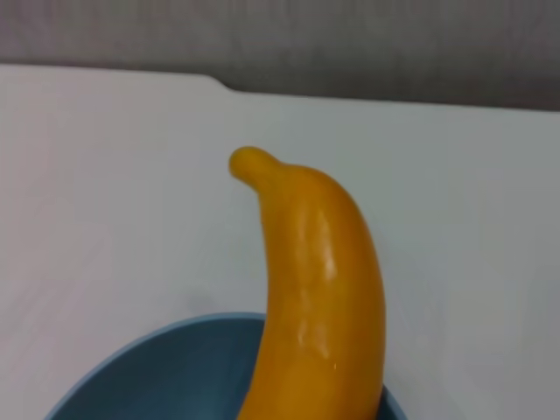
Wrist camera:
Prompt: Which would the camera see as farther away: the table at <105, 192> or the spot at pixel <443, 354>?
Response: the table at <105, 192>

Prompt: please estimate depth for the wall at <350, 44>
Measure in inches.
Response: 18.3 in

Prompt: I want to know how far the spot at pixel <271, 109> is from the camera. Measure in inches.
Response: 18.6 in

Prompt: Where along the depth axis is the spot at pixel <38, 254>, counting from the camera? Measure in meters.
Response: 0.407 m

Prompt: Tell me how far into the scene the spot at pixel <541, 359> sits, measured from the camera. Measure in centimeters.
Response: 27.6 cm

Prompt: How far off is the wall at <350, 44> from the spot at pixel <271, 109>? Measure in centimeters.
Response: 8.9 cm

